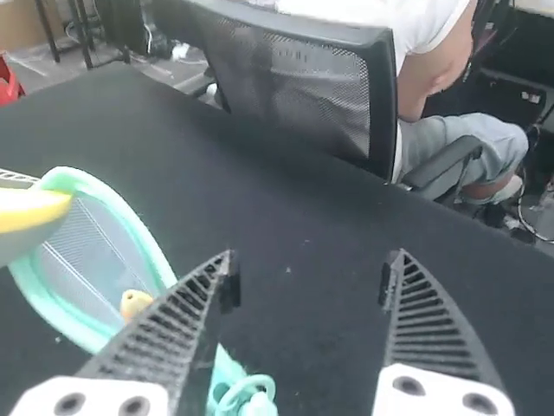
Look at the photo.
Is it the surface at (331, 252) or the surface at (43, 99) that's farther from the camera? the surface at (43, 99)
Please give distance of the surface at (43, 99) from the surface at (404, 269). 0.645 meters
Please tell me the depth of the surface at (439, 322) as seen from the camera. 0.096 meters
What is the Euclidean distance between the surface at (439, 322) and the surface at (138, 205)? 0.408 meters
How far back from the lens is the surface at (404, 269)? 0.117 meters
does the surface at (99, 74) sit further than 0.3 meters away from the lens yes
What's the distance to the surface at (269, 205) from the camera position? 0.462 meters
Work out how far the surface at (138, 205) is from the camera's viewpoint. 0.454 meters
